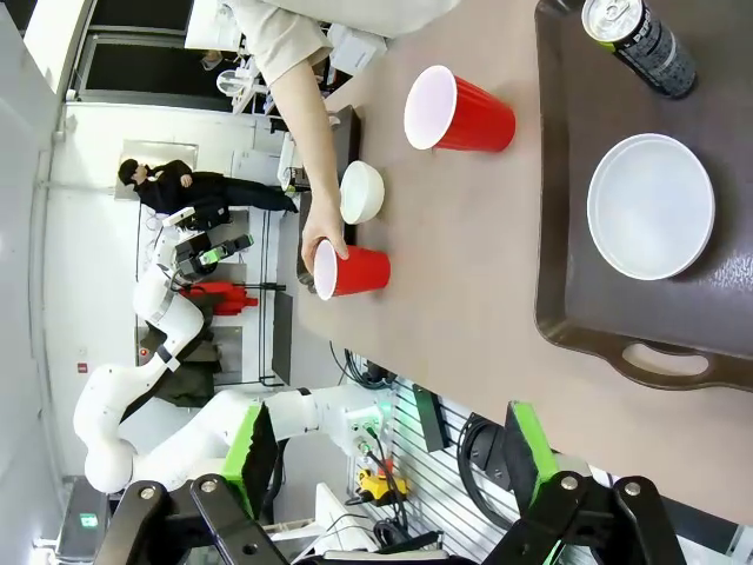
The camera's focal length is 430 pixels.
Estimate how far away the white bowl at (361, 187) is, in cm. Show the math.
Physical span ≈ 10.4 cm
Opposite edges: (362, 161), (362, 221)
Span in the image = 221 − 161 = 60 px
Depth = focal length × physical span / span in the image = 430 × 10.4 / 60 = 74.5 cm
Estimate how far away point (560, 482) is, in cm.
9.3
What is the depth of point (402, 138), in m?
0.688
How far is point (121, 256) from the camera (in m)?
3.600
